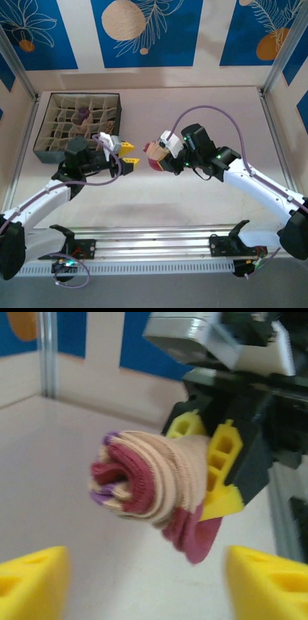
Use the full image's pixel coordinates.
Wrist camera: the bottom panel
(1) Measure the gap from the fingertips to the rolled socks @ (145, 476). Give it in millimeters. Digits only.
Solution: 36
